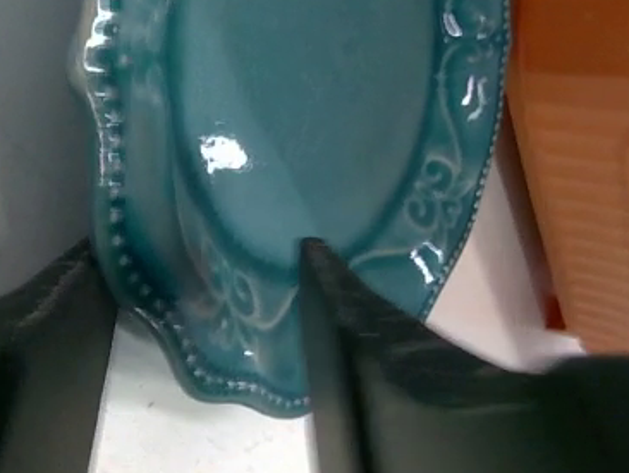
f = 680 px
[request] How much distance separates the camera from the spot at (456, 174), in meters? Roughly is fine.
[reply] 0.26
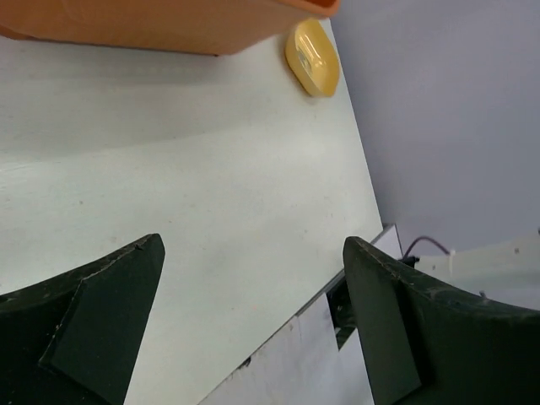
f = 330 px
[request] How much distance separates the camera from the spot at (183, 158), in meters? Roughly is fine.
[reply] 0.39
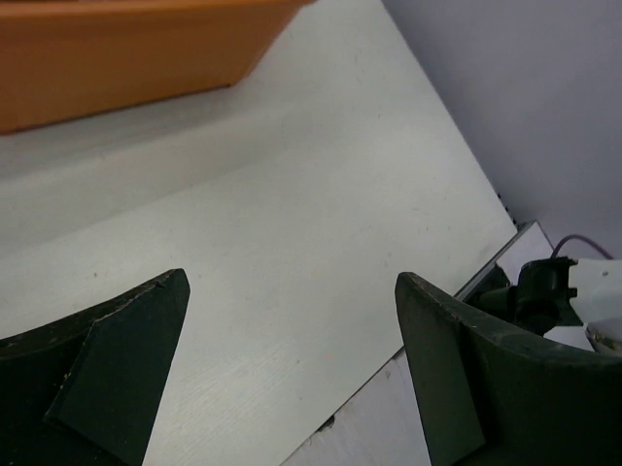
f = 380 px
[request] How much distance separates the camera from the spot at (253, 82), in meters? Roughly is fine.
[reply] 0.50
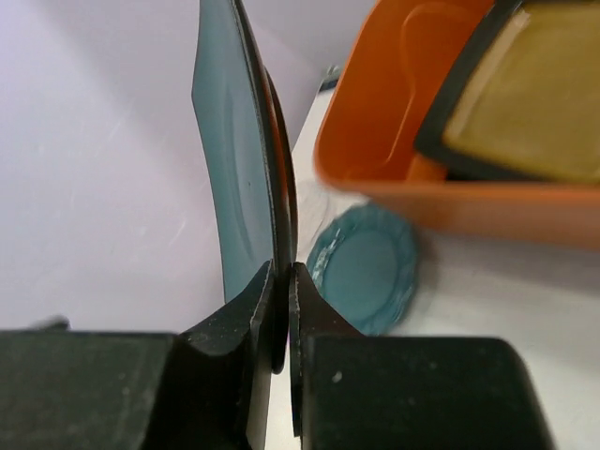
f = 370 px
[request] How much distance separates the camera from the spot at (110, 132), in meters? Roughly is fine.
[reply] 0.65
